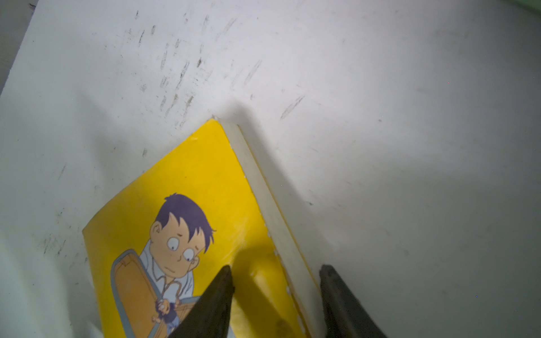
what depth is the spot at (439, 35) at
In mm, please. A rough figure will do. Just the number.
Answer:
82
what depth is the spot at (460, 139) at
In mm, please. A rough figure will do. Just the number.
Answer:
77
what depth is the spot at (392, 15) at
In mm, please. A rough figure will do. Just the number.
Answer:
89
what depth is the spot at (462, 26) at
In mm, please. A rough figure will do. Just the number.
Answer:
79
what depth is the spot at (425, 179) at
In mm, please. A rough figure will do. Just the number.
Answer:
79
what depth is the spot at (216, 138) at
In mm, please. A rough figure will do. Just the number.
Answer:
104
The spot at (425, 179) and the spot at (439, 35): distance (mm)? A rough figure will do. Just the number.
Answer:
59
